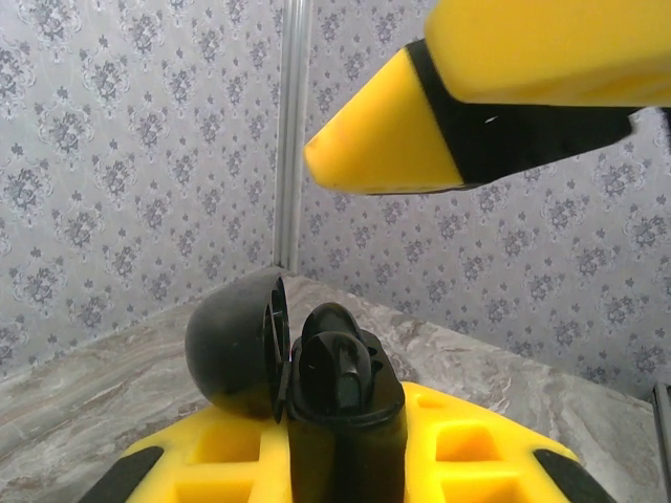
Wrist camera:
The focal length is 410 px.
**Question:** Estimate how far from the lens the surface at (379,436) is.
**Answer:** 2.4 inches

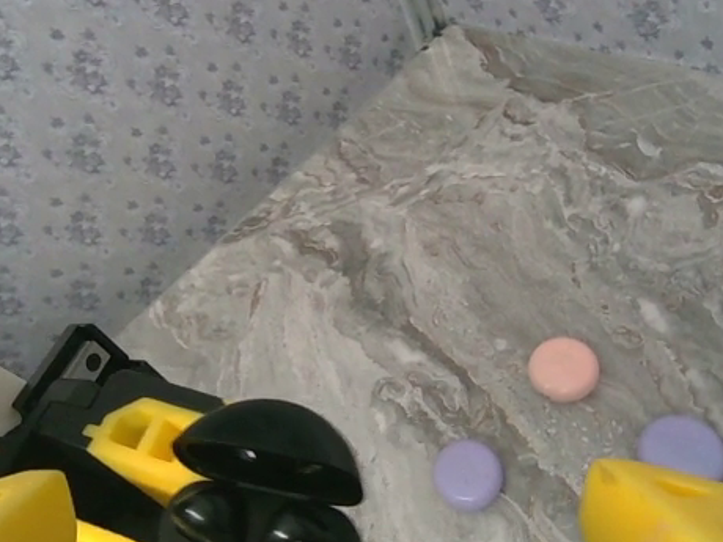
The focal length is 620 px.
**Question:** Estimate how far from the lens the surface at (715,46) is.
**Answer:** 23.7 inches

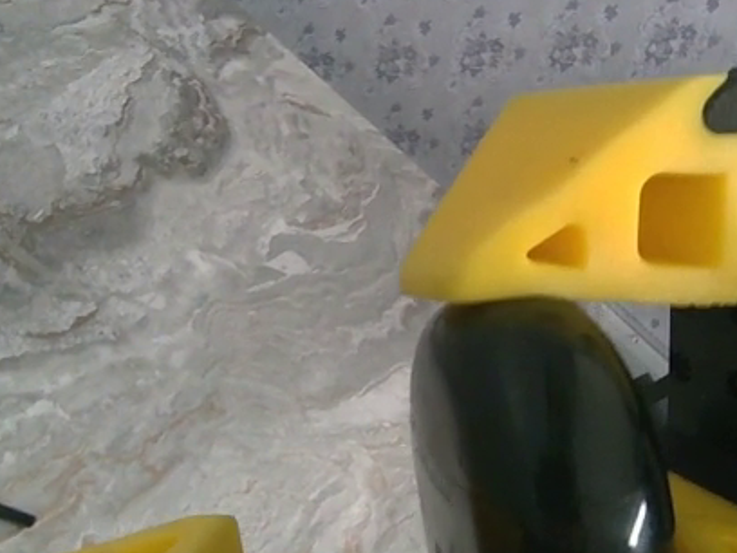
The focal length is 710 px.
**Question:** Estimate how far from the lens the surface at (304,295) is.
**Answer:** 19.4 inches

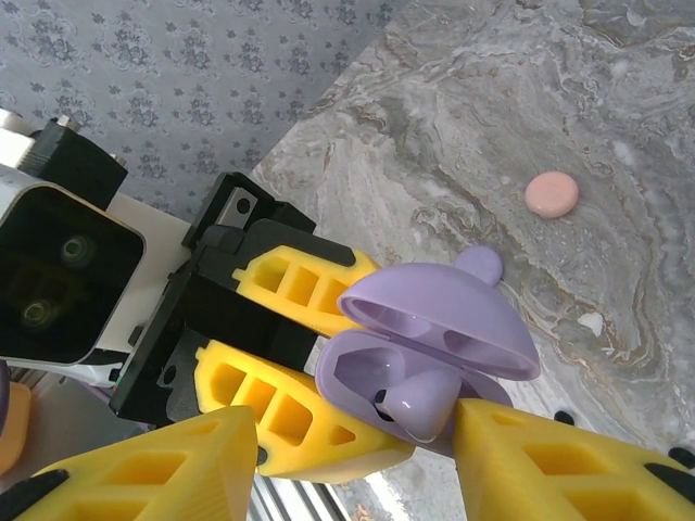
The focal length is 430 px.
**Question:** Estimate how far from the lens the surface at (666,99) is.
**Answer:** 16.7 inches

